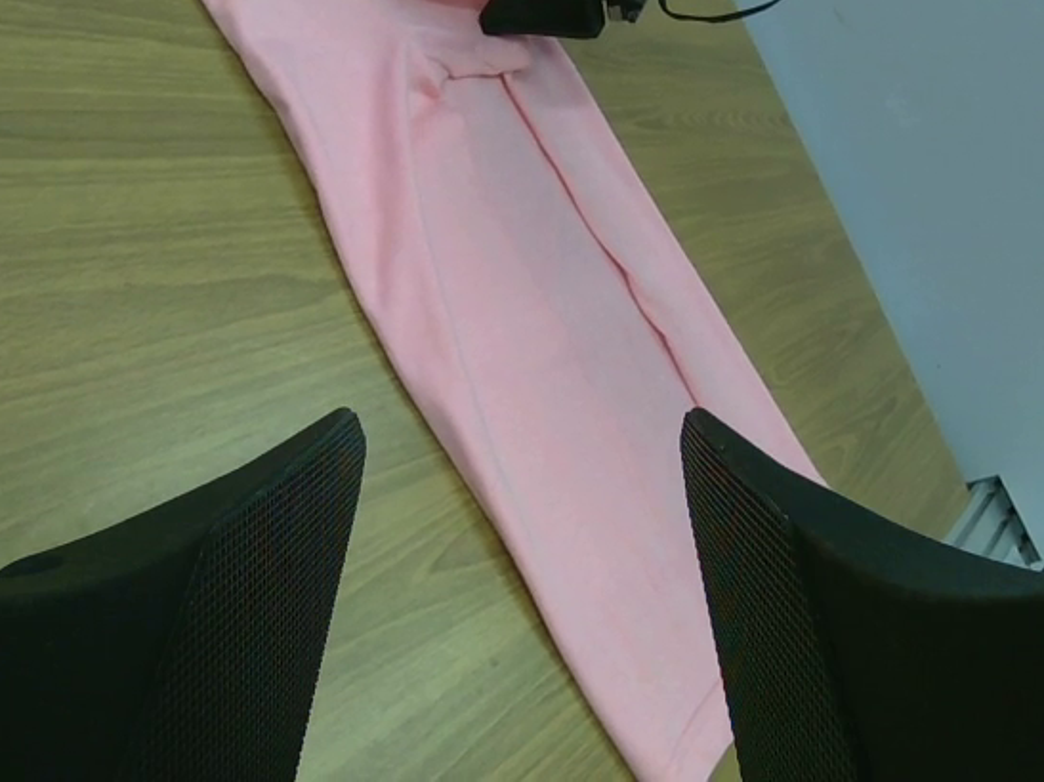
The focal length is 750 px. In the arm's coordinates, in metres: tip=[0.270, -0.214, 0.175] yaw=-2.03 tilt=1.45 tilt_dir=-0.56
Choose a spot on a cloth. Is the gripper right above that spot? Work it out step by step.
Cloth: pixel (554, 334)
Spot straight below the gripper: (229, 565)
Gap right in the picture ≈ 0.147 m
Gap up in the picture ≈ 0.146 m
Picture right, in the arm's axes = (cos(yaw), sin(yaw)) = (cos(-2.03), sin(-2.03)) = (-0.443, -0.896)
Picture up, in the arm's axes = (-sin(yaw), cos(yaw)) = (0.896, -0.443)
Move = gap right × picture right + gap up × picture up = 0.147 × (-0.443, -0.896) + 0.146 × (0.896, -0.443) = (0.066, -0.196) m
Goal = tip + move = (0.270, -0.214) + (0.066, -0.196) = (0.336, -0.410) m
Length of the move = √(0.066² + (-0.196)²) = 0.207 m
Lined up (within 0.02 m)? 0.207 ≥ 0.02, so no
